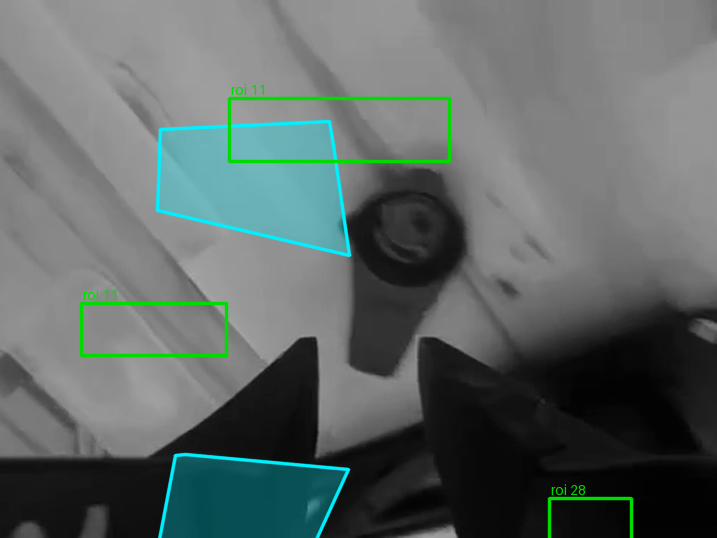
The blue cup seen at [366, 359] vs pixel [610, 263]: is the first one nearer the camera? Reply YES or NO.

NO

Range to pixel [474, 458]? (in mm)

77 mm

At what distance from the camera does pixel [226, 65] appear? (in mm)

221 mm

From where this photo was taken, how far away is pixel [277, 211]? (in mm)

252 mm

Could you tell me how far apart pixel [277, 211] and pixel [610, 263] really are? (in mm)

163 mm

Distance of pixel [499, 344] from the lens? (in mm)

265 mm

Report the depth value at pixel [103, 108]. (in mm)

242 mm

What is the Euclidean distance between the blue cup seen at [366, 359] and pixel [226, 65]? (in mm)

167 mm

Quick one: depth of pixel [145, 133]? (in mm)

245 mm

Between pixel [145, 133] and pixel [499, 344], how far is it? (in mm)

217 mm

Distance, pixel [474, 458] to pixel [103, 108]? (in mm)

250 mm

